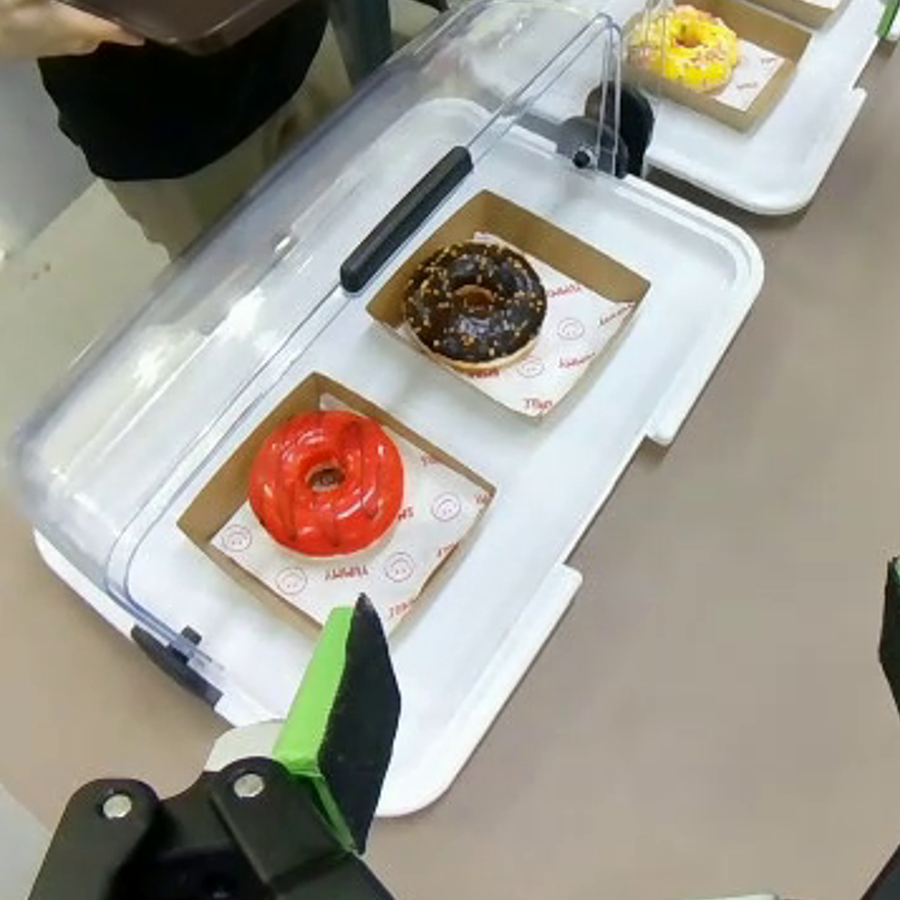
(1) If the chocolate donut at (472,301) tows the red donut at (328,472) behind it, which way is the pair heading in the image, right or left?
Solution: right
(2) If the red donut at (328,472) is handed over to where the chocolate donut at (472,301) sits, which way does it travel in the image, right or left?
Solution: right
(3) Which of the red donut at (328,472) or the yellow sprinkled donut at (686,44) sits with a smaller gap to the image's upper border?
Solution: the yellow sprinkled donut
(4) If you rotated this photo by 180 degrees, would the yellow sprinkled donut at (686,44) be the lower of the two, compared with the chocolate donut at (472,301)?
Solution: yes
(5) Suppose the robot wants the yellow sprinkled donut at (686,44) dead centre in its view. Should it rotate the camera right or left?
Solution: right
